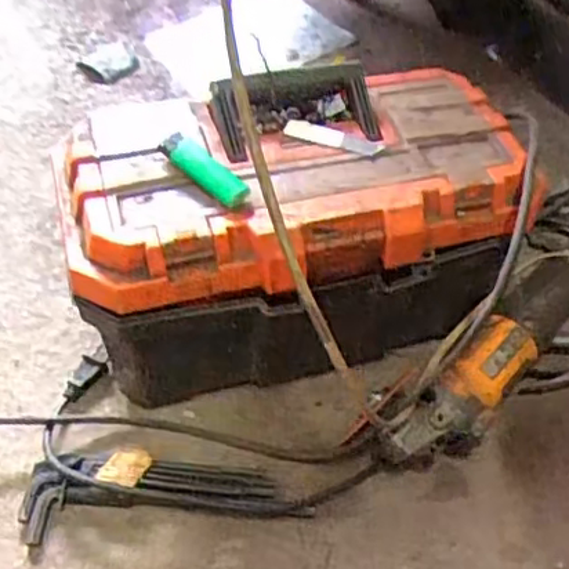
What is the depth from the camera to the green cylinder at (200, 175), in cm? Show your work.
Edges: (166, 138), (244, 203)
Real size parallel to the image plane: about 7.6 cm
Size in pixels = sqrt((244 - 166)^2 + (203 - 138)^2) = 102 px
Focal length: about 780 px
Depth = focal length * real size / size in pixels = 780 * 7.6 / 102 = 58.1 cm
